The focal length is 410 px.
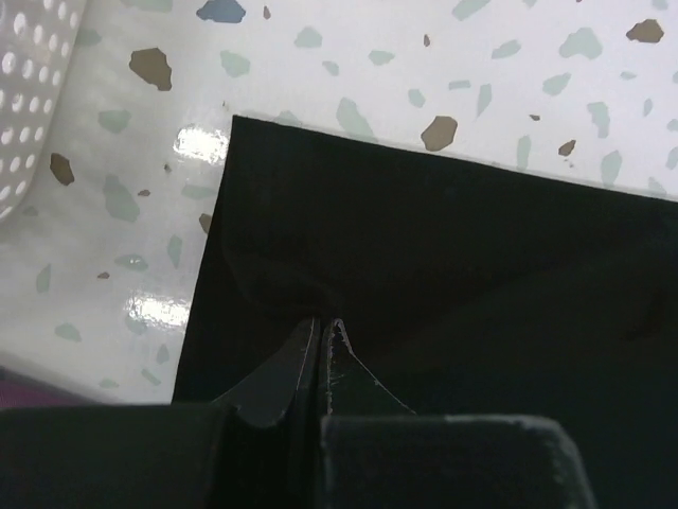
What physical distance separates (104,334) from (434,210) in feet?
0.54

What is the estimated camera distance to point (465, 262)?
0.680ft

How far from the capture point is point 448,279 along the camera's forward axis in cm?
20.8

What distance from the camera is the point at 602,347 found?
229 millimetres

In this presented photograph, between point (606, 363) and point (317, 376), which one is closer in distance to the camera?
point (317, 376)

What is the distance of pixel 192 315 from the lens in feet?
0.63

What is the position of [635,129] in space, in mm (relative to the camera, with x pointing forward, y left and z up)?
(208, -148, 65)

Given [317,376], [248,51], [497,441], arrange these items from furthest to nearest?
[248,51] > [317,376] > [497,441]

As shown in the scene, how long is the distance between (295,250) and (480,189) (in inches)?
3.74

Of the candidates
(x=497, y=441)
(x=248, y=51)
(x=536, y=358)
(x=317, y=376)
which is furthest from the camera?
(x=536, y=358)

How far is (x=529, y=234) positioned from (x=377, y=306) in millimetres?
86

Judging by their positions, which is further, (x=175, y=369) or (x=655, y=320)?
(x=655, y=320)

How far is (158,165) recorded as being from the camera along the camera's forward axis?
0.594 feet

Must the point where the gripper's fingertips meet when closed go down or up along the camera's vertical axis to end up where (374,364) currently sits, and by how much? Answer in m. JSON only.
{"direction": "down", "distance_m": 0.030}

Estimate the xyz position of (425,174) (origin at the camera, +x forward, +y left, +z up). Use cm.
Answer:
(19.7, -3.8, 4.0)

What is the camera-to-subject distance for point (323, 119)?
187mm

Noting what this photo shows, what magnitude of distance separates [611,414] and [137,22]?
12.46 inches

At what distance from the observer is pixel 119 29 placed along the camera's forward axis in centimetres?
17.1

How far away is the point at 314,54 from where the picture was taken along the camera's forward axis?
18.3cm

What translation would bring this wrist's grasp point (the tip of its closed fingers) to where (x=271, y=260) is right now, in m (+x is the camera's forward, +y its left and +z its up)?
(0.045, 0.026, 0.023)

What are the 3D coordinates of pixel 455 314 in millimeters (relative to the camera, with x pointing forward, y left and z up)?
(213, -56, -29)

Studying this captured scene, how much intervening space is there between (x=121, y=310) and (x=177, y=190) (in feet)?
0.20

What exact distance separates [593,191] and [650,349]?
0.329 feet

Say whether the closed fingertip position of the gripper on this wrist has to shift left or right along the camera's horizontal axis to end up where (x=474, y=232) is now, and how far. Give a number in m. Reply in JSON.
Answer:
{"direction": "right", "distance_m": 0.072}

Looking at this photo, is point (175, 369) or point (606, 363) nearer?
point (175, 369)

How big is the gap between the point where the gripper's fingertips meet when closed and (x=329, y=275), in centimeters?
5.3

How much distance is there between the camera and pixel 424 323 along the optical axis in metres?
0.21
